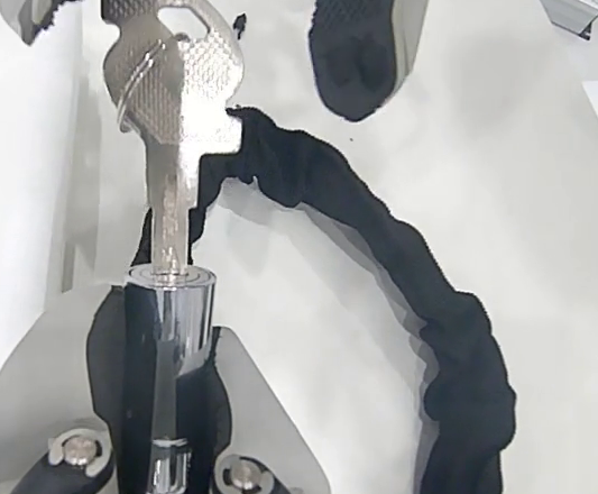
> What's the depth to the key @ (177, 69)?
About 0.113 m.
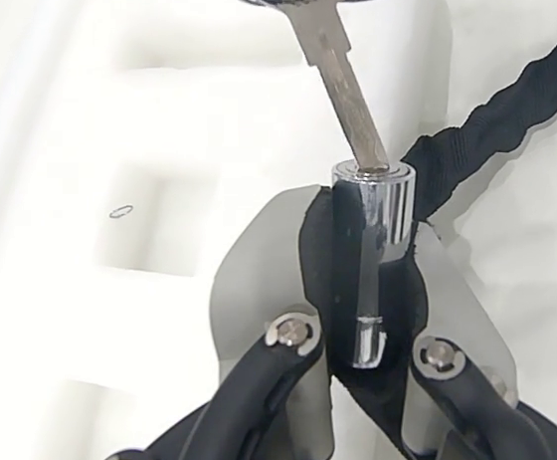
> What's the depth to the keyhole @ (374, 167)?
About 0.114 m.
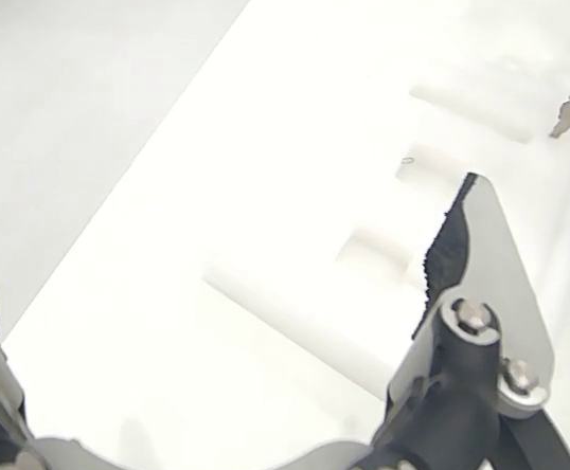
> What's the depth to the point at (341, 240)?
About 0.356 m.
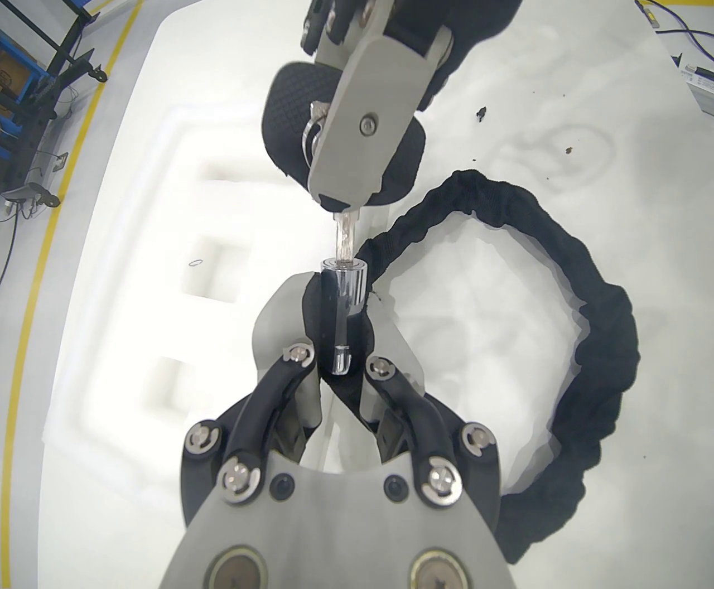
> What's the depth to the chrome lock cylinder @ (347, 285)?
About 0.112 m.
